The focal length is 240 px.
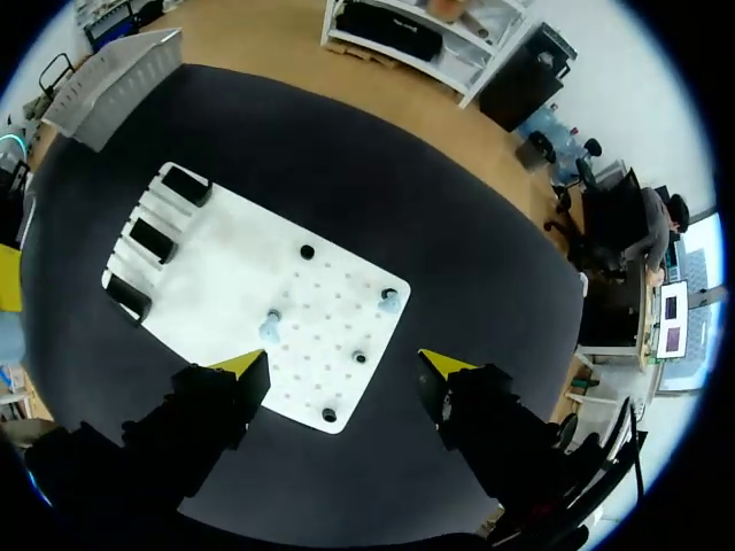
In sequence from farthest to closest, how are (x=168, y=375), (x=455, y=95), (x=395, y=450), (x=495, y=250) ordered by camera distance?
(x=455, y=95) → (x=495, y=250) → (x=395, y=450) → (x=168, y=375)

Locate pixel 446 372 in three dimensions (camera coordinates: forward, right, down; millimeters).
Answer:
(84, 37, 41)

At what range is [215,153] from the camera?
0.705ft

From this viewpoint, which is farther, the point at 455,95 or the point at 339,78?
the point at 455,95

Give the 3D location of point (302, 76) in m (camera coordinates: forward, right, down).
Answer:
(1.134, -0.304, -1.186)

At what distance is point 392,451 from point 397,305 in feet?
0.525

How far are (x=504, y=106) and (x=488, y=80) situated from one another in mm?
308

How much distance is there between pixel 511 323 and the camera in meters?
0.251

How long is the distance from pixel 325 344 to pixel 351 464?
13.7 cm

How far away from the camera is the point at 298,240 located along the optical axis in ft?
0.697

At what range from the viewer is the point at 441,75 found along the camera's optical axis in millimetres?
1169

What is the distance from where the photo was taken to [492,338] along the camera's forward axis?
241 millimetres

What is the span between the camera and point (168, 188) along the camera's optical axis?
19.3 cm

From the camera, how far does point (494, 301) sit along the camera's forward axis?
249 millimetres

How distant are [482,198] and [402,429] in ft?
0.949

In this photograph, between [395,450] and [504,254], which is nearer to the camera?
[395,450]

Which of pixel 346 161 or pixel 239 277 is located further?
pixel 346 161

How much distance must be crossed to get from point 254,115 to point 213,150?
67 mm

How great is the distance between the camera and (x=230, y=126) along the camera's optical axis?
22.3 cm

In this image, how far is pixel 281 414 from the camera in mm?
187

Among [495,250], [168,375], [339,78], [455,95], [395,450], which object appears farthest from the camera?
[455,95]

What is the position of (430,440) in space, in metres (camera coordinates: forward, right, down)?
(0.208, 0.086, 0.189)

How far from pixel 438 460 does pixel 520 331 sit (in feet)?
0.631
